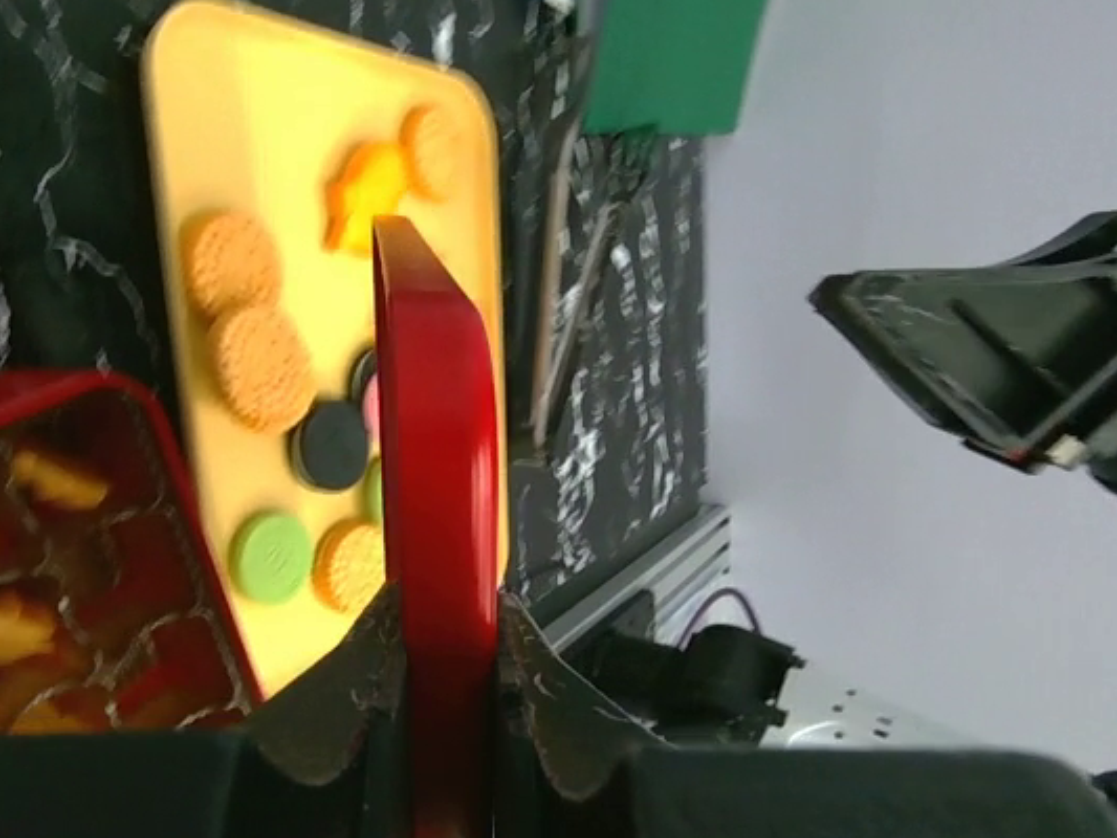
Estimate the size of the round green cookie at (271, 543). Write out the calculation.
Real size ≈ 4.2 cm
Edge pixels: (271, 512), (271, 602)
Size in pixels = 602 − 512 = 90 px
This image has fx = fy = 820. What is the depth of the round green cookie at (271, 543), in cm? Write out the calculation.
Distance = focal length × real size / size in pixels = 820 × 4.2 / 90 = 38.3 cm
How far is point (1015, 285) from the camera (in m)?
0.27
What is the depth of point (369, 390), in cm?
40.7
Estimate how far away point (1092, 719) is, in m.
0.74
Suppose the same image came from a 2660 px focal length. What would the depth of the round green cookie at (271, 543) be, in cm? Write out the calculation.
Distance = focal length × real size / size in pixels = 2660 × 4.2 / 90 = 124.1 cm
